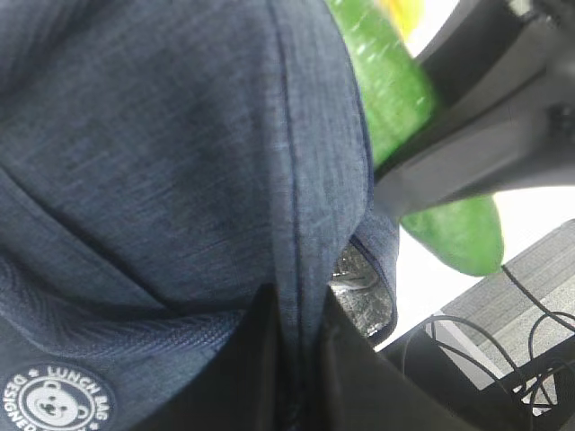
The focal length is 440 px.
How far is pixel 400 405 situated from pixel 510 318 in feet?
5.504

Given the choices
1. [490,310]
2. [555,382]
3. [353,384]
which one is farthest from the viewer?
[490,310]

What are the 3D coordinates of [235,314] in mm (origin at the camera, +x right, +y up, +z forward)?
(-17, -37, 144)

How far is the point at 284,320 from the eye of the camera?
3.83 inches

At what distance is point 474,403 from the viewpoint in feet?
1.985

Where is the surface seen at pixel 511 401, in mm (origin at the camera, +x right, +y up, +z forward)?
(296, -265, 589)

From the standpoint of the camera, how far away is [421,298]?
37.7 cm

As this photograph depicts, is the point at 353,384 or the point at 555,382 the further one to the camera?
the point at 555,382

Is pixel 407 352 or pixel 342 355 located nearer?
pixel 342 355

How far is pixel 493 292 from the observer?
58.97 inches

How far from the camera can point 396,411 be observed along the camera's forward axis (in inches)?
2.61

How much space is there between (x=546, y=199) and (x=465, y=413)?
35.2 centimetres

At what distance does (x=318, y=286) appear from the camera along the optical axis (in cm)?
9.7

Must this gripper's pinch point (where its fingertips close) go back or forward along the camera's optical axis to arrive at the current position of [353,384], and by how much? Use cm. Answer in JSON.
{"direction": "back", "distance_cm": 4.5}

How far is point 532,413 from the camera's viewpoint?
0.567m

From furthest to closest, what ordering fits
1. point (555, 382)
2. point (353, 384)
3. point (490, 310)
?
point (490, 310) > point (555, 382) > point (353, 384)

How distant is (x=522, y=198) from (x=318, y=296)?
1.193ft

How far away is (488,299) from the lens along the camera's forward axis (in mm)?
1492

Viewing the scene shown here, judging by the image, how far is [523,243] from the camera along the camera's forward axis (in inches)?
16.05

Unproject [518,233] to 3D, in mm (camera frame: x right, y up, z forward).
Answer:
(209, -29, 403)

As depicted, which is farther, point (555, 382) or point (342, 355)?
point (555, 382)

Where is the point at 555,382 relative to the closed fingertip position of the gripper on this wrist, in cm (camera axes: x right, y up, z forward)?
(33.4, -19.2, 44.0)

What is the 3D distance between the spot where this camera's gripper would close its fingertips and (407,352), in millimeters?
534

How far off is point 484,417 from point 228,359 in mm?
624
